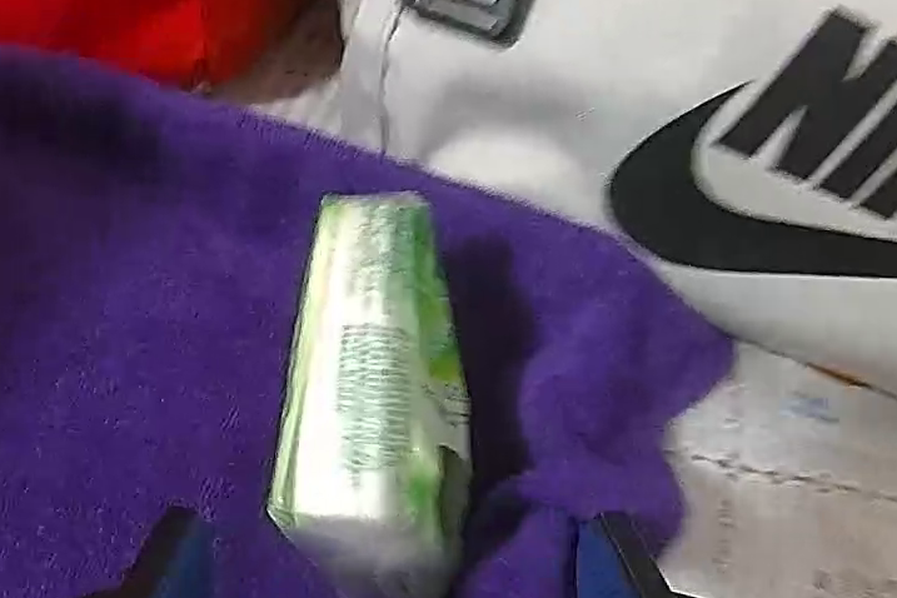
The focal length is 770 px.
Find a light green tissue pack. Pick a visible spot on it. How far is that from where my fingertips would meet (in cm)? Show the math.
Where the fingertips would meet: at (401, 541), depth ≈ 12.9 cm
Light green tissue pack: at (368, 491), depth ≈ 12.4 cm
Forward = object depth - fingertip depth = 12.4 - 12.9 = -0.5 cm
Right of the fingertips ≈ -0.5 cm
Down from the fingertips ≈ -1.0 cm
Distance = sqrt(forward^2 + right^2 + down^2) = sqrt((-0.5)^2 + (-0.5)^2 + (-1.0)^2) = 1.2 cm
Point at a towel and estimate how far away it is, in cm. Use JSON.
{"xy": [0, 315], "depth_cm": 20.3}
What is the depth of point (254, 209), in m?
0.209
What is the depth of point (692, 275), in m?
0.184
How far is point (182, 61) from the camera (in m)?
0.238
